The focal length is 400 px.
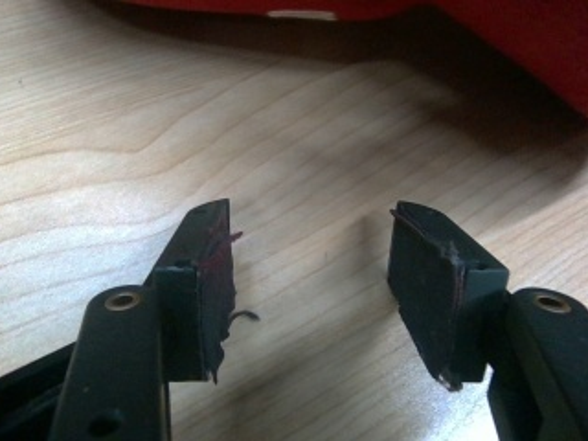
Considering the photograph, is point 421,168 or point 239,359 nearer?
point 239,359

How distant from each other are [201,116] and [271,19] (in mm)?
50

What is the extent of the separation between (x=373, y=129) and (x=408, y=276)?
6.1 centimetres

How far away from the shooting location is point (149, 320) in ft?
0.207

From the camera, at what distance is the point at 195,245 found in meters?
0.075

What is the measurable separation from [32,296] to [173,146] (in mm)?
58

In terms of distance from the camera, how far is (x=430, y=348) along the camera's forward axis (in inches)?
3.10

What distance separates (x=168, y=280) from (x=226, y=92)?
0.274 ft

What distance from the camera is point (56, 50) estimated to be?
0.444ft

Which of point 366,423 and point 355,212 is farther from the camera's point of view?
point 355,212

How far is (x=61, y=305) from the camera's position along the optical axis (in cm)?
10.1

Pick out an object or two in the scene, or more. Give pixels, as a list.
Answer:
- cap (585, 63)

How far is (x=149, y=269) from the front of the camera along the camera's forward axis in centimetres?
10.7

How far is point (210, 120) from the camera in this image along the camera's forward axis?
5.03 inches

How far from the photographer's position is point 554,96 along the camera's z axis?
0.140 m

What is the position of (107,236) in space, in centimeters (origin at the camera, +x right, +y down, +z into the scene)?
(-5.3, 0.4, 11.0)

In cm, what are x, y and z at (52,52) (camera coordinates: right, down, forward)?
(-8.5, -5.9, 13.5)
